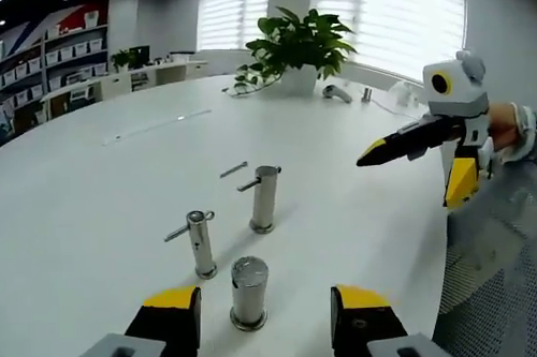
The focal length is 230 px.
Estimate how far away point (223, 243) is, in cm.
20.9
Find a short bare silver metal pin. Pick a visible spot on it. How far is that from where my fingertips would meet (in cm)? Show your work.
Where the fingertips would meet: at (268, 296), depth: about 11.6 cm
Short bare silver metal pin: at (250, 293), depth: about 11.1 cm
Forward = object depth - fingertip depth = 11.1 - 11.6 = -0.5 cm
Right of the fingertips: about -0.9 cm
Down from the fingertips: about -0.4 cm
Total distance = sqrt(forward^2 + right^2 + down^2) = sqrt((-0.5)^2 + (-0.9)^2 + (-0.4)^2) = 1.1 cm
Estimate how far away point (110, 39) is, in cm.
320.8
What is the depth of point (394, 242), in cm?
21.8
